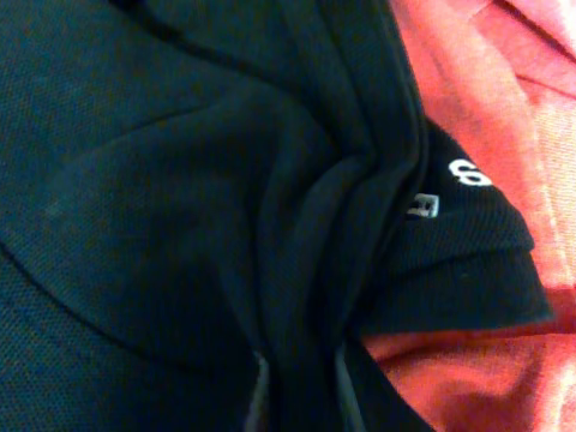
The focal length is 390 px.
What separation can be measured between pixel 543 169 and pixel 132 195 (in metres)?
0.104

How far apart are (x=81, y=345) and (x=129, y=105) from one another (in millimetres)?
59

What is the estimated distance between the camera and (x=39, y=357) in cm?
8.9

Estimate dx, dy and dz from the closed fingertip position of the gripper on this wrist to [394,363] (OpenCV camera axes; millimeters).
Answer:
(24, 3, 2)

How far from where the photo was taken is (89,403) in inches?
3.51

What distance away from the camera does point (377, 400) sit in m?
0.063

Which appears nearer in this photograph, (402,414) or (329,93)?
(402,414)

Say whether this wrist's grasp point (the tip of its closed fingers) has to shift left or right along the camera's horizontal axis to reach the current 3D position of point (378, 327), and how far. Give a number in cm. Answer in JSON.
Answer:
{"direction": "right", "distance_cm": 1.8}

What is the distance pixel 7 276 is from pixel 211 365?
2.05 inches

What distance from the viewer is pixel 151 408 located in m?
0.092

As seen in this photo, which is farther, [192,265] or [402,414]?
[192,265]

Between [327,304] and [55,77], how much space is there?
87 mm

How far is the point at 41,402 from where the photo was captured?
88 millimetres

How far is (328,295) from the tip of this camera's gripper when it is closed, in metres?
0.019

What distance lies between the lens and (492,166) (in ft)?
0.329

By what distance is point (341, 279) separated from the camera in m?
0.088

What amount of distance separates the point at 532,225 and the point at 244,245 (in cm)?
7.5

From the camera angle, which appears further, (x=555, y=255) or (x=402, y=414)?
(x=555, y=255)

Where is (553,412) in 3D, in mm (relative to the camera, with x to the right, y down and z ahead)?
(59, 44, 85)

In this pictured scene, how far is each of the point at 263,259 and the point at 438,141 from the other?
5.3cm

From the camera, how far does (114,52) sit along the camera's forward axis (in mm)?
100

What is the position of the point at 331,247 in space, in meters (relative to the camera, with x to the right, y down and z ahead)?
(0.010, 0.007, 0.091)

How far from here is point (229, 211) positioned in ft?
0.325

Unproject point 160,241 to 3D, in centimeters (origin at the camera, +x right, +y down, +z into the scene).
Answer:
(-3.1, 0.6, 9.7)
